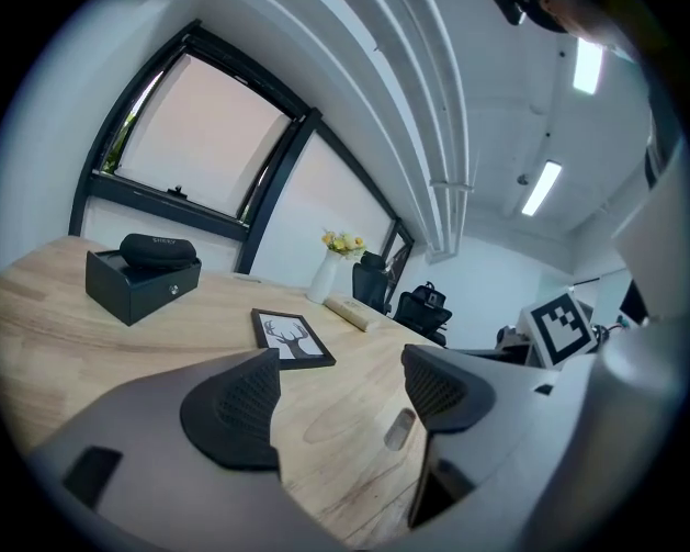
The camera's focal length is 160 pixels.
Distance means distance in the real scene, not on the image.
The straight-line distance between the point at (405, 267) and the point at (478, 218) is 201 cm.
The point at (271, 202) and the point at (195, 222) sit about 40 cm from each other.
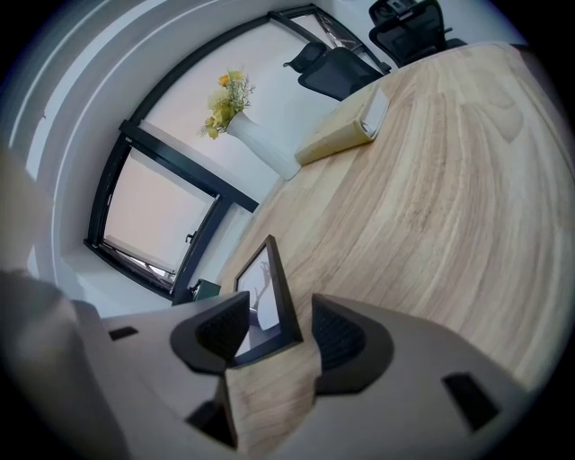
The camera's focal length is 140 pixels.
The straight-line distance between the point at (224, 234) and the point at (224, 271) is 43 cm.
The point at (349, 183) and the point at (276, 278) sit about 17 cm from each other.
